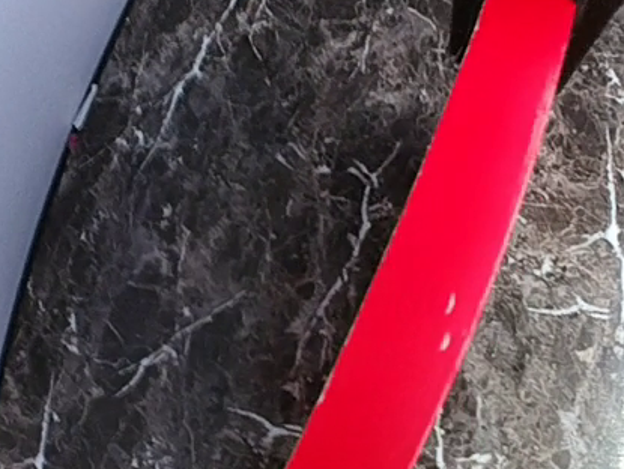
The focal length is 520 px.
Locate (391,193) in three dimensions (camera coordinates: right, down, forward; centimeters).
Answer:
(7.0, -3.6, 45.2)

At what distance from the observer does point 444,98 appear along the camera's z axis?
0.466 m

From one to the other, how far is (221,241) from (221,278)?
0.037m

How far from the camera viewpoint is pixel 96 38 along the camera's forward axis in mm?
628

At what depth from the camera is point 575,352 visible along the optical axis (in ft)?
1.206

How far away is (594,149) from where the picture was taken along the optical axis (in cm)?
41.1

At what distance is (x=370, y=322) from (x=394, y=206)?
35.3 cm

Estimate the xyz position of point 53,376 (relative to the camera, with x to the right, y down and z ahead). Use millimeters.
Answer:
(-276, 152, 490)

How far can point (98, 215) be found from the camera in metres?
0.535

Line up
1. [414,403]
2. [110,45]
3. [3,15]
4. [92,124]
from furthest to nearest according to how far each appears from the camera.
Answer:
[110,45] > [92,124] > [3,15] > [414,403]

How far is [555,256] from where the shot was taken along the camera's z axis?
39.5 centimetres

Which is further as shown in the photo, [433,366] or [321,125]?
[321,125]

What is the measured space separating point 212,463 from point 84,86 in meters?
0.499

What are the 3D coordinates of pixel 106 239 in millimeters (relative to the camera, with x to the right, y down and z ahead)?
(-220, 5, 523)

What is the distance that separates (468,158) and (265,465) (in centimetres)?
37.5

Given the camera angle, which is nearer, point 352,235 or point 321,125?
point 352,235

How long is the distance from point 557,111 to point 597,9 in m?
0.370

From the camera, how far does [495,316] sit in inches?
15.54

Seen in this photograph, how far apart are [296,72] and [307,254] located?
0.197 m

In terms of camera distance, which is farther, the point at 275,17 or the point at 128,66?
the point at 128,66

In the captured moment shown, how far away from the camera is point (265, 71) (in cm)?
53.3

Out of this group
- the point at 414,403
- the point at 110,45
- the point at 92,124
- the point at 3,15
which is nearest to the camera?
the point at 414,403

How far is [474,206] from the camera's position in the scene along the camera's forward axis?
0.103 meters
